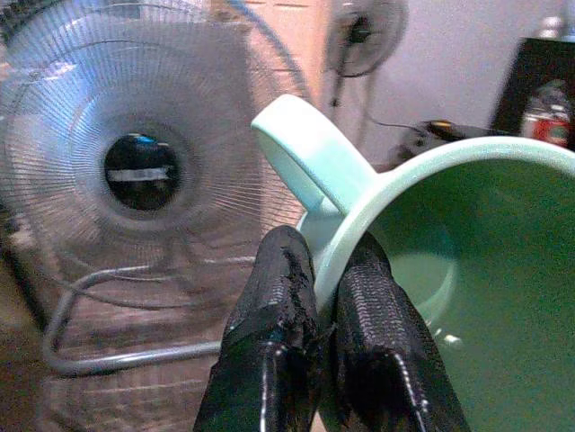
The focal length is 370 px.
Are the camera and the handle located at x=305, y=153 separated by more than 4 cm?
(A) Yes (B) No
A
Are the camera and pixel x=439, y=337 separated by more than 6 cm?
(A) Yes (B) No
A
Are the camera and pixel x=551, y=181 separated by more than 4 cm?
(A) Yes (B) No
A
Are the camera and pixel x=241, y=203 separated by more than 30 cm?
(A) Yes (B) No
A
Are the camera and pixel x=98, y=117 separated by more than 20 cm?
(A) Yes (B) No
A
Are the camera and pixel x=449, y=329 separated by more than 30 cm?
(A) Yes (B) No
B
